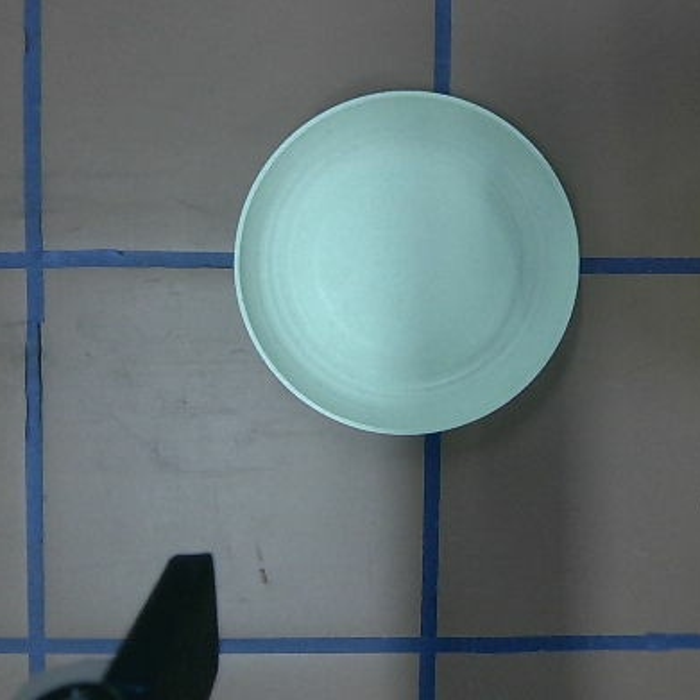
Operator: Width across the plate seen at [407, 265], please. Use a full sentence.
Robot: The physical width of the plate seen at [407, 265] comes out to 7.9 in.
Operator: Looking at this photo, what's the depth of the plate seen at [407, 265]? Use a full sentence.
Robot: The camera sees the plate seen at [407, 265] at a depth of 19.8 in.
